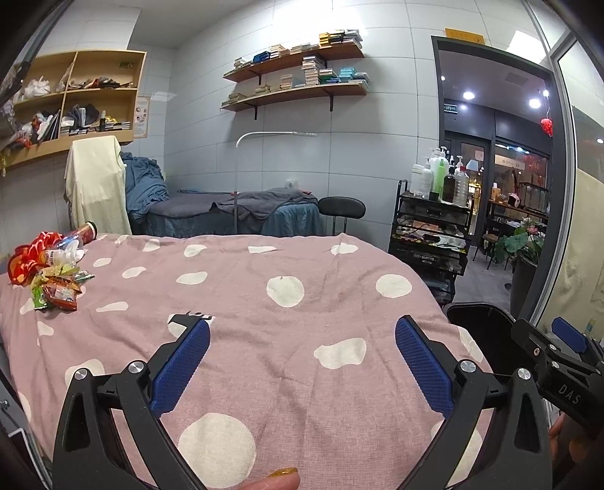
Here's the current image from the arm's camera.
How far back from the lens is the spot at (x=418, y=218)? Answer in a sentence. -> It's roughly 0.89 metres from the lens.
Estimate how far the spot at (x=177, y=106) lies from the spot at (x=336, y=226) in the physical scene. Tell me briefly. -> Best guess: 2.51 metres.
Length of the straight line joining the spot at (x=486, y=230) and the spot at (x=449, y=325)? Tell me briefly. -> Straight line: 4.18 metres.
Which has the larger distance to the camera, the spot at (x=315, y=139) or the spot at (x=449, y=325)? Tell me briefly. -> Farther: the spot at (x=315, y=139)
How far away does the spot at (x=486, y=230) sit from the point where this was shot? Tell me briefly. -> Around 3.12 metres.
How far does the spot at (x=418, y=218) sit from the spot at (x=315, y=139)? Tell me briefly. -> About 1.00 metres.
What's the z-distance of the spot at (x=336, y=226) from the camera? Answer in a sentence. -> It's 1.56 metres away.
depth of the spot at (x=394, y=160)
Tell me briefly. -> 1.31 metres or so.
